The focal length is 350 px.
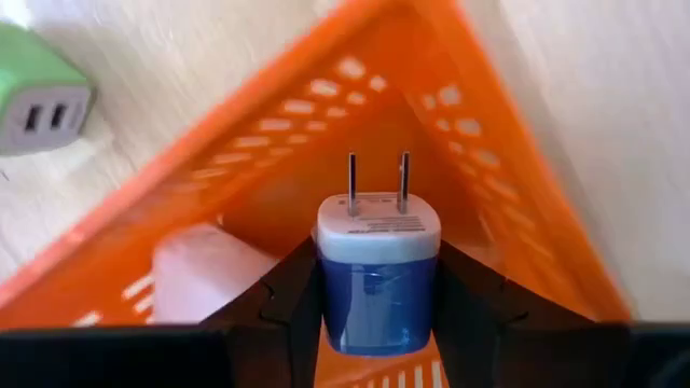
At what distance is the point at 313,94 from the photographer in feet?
0.367

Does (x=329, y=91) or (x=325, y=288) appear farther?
(x=329, y=91)

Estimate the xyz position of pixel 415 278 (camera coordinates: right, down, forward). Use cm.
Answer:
(1.7, 2.0, 8.2)

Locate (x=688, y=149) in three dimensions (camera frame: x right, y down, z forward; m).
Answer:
(0.093, -0.012, 0.094)

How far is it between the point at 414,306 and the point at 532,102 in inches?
2.61

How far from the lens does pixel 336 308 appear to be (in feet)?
0.277

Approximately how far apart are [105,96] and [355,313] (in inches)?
4.93

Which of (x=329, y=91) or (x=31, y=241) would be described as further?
(x=31, y=241)

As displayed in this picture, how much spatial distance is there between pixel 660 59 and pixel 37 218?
9.45 inches

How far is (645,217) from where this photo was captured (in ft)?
0.331

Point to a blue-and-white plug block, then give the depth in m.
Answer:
[377,259], 0.080 m

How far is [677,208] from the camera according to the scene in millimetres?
98

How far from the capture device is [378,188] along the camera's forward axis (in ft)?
0.394

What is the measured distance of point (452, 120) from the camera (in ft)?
0.347

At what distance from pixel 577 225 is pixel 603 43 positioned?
50mm

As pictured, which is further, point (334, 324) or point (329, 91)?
point (329, 91)

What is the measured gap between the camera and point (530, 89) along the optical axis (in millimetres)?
98

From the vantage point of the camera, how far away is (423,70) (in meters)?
0.103
